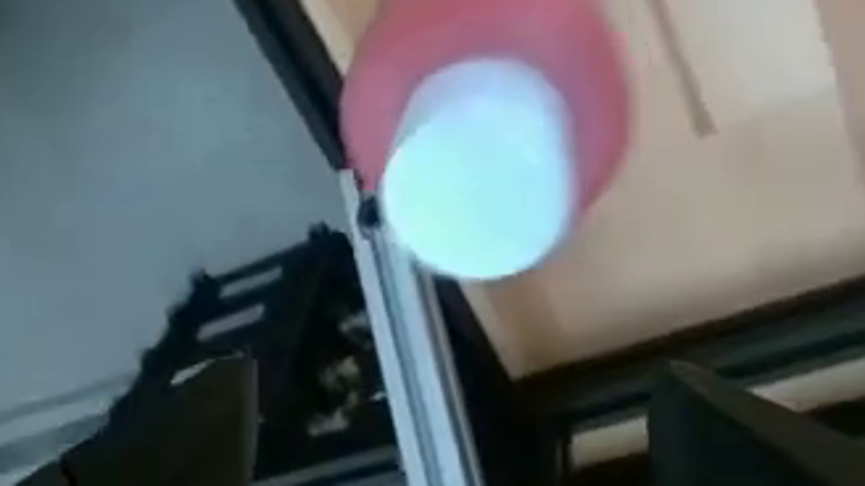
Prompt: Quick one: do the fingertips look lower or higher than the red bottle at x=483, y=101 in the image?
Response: lower

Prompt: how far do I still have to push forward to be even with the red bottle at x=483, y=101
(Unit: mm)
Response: 24

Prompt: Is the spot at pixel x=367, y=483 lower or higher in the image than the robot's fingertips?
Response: lower

